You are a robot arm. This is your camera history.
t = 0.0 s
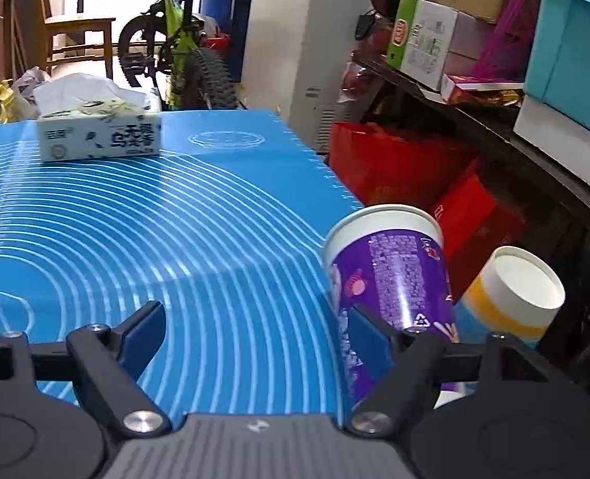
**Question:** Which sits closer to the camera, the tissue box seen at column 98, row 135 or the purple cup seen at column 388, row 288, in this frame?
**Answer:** purple cup

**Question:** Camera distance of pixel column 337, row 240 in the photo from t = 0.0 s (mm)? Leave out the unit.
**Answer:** 230

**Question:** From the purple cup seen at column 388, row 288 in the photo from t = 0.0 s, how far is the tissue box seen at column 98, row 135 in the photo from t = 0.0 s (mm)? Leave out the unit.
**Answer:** 302

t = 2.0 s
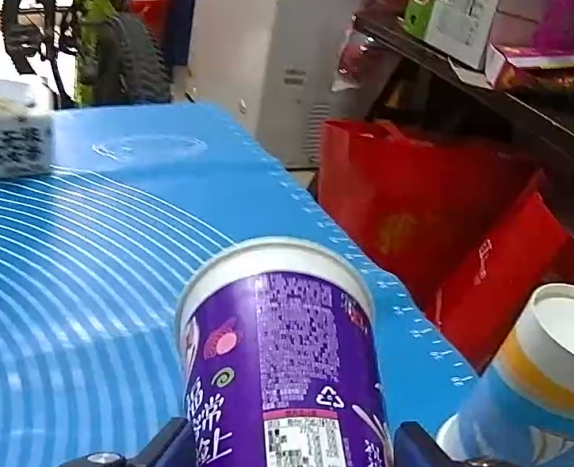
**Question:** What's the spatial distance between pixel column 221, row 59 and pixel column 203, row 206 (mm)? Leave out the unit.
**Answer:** 1283

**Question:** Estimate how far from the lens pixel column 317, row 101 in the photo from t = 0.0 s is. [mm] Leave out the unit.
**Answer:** 1318

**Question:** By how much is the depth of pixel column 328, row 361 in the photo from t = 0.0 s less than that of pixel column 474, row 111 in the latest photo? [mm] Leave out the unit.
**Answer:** 862

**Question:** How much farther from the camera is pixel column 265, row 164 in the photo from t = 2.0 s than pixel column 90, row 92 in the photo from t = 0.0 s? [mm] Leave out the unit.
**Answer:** 145

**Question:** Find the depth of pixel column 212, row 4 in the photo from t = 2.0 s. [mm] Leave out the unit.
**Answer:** 1615

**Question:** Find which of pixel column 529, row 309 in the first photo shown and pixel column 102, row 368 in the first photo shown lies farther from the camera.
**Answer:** pixel column 529, row 309 in the first photo shown

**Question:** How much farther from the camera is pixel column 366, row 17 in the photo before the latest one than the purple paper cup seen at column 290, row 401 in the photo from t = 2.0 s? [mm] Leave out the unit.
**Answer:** 979

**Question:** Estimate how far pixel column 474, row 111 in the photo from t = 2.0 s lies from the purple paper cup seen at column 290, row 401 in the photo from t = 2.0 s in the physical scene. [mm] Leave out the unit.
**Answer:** 1049

